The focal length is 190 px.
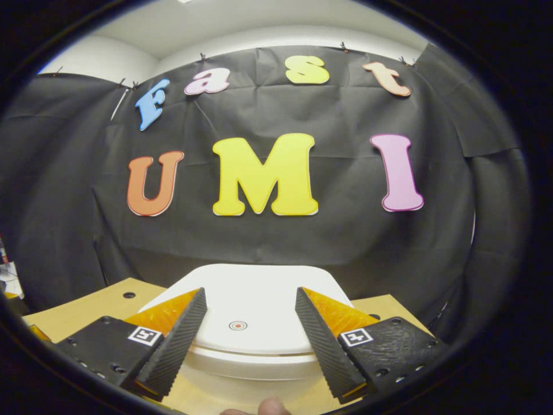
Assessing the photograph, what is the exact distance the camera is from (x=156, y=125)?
640 millimetres

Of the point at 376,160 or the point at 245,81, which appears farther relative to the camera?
the point at 245,81

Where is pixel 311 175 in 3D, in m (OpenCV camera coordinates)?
(0.110, -0.112, 0.558)

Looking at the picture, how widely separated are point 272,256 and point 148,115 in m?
0.944

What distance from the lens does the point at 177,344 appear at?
6.0 centimetres

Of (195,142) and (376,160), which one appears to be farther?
(195,142)

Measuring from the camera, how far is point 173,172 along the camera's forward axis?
0.619m

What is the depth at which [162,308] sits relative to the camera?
8.9cm

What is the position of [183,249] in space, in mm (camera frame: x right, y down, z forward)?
(-339, 177, 598)

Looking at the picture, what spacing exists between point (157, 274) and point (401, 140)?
43.92 inches

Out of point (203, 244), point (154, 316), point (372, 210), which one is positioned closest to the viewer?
point (154, 316)

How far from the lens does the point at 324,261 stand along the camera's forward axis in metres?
0.540

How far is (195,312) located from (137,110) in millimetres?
1120

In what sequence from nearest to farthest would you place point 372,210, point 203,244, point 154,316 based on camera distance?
point 154,316
point 372,210
point 203,244

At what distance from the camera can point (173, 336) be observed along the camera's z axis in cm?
6.0

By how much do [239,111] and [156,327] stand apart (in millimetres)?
728

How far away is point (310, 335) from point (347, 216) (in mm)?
485

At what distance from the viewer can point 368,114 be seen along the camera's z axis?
1.775 ft

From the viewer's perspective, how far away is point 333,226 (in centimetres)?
54.1

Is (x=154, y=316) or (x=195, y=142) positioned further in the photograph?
(x=195, y=142)

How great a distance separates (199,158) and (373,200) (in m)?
0.617

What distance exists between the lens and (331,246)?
1.770ft

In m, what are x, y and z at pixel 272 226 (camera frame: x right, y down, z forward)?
(-0.011, 0.068, 0.572)
